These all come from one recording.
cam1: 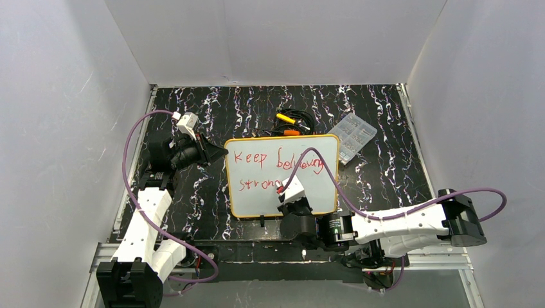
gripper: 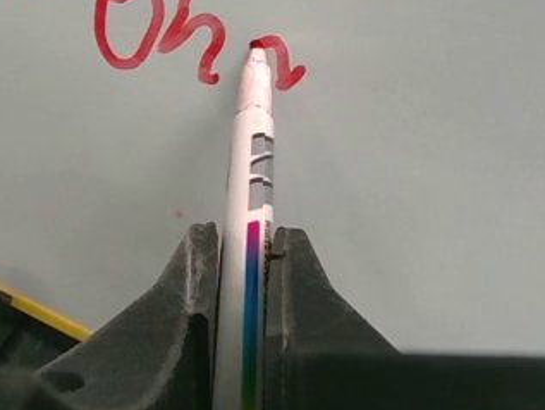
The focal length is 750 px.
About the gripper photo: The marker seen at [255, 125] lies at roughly 163 mm from the camera.
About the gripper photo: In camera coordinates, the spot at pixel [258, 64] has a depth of 189 mm.
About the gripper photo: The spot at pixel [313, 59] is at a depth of 195 mm.
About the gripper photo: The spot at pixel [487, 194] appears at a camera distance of 200 mm.
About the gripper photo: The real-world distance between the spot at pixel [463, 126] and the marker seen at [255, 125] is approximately 61 mm.
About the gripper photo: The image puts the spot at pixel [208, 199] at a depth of 225 mm.
